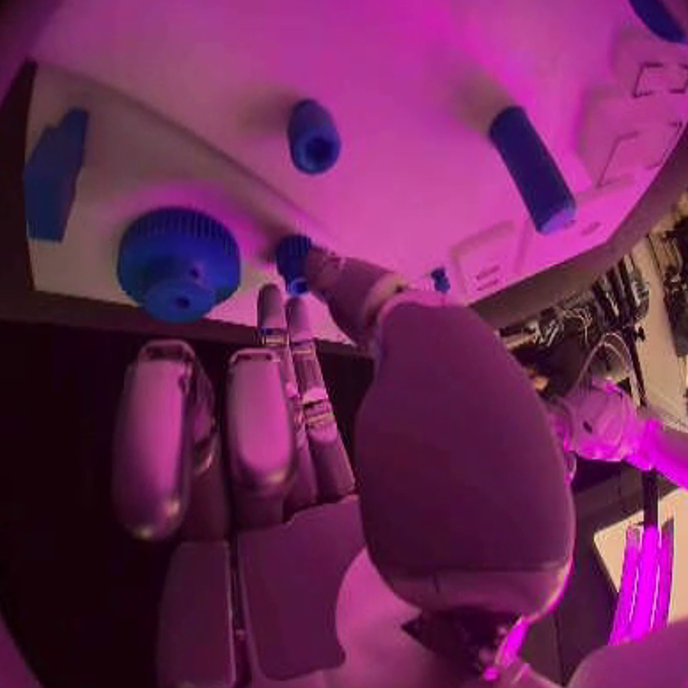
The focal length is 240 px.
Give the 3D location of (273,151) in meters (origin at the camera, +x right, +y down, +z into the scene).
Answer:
(-0.022, -0.048, 0.064)

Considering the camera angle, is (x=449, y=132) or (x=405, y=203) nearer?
(x=449, y=132)

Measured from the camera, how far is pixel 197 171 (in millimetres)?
69

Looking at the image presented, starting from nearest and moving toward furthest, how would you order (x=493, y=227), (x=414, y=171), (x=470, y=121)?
1. (x=470, y=121)
2. (x=414, y=171)
3. (x=493, y=227)

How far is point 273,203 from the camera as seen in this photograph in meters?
0.094

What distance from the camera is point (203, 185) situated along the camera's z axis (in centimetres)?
7.5

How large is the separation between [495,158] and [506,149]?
0.076 ft

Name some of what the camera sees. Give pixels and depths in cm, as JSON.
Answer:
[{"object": "small blue peg", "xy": [295, 254], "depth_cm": 11.2}, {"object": "blue gear", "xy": [176, 259], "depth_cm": 8.7}]

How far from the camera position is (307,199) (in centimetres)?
8.8

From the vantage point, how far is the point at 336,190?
8.8cm

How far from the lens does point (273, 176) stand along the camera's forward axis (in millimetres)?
73

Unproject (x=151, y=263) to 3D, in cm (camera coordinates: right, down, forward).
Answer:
(-8.4, -2.9, 8.3)

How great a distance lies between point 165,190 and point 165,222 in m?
0.011

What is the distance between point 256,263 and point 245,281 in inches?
0.66

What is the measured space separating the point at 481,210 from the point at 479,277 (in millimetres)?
98

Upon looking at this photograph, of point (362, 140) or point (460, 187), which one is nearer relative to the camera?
point (362, 140)

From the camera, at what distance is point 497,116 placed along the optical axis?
2.41 inches

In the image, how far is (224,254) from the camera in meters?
0.098
